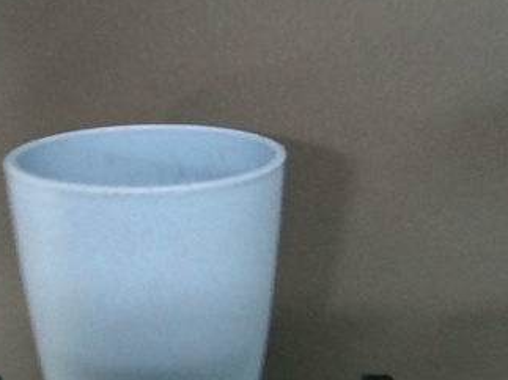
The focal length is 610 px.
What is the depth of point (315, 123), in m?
0.201
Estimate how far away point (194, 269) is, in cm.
15.4
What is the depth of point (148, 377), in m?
0.162
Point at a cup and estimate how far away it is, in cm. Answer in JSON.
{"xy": [148, 223], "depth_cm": 14.6}
